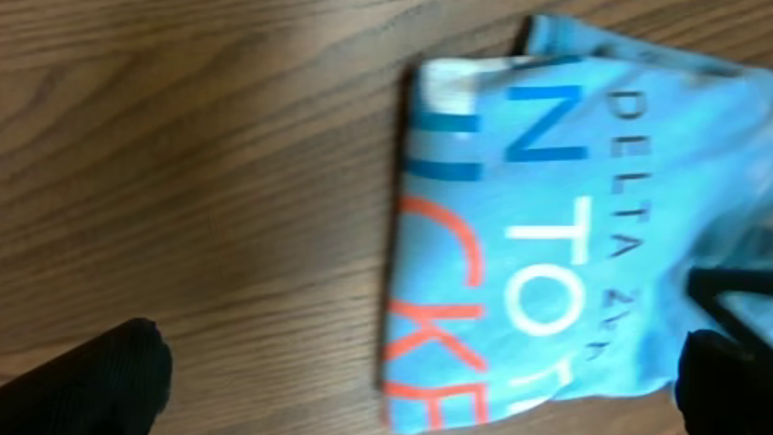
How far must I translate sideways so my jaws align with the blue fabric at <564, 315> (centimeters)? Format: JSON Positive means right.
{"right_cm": 7.4}
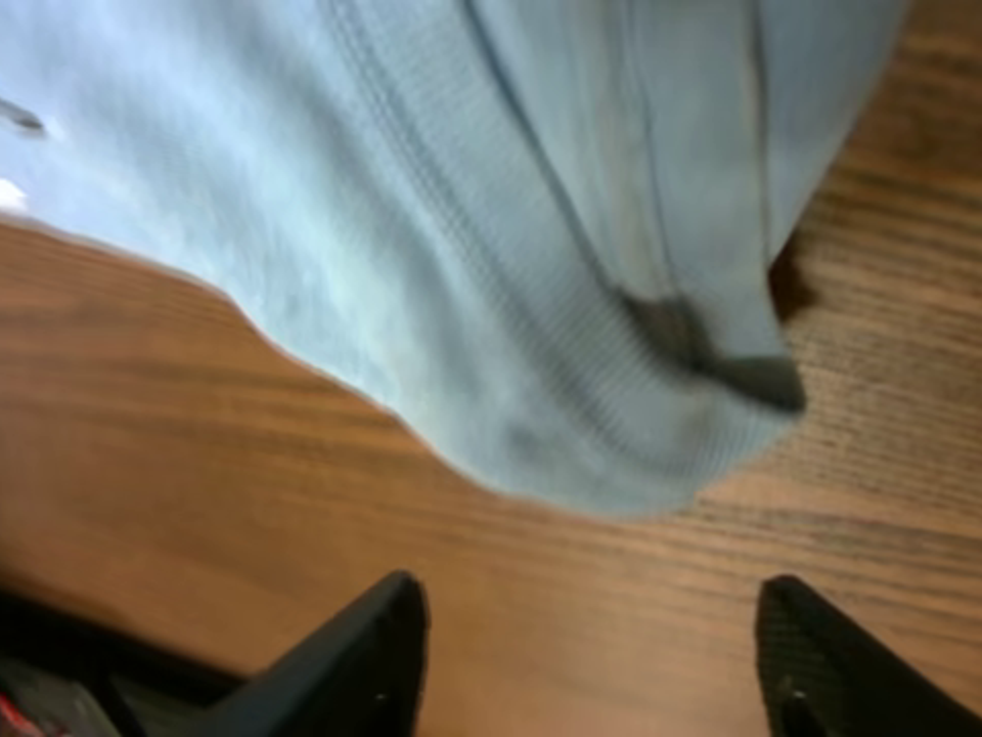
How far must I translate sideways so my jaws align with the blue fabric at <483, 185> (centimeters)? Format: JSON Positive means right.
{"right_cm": -1.9}
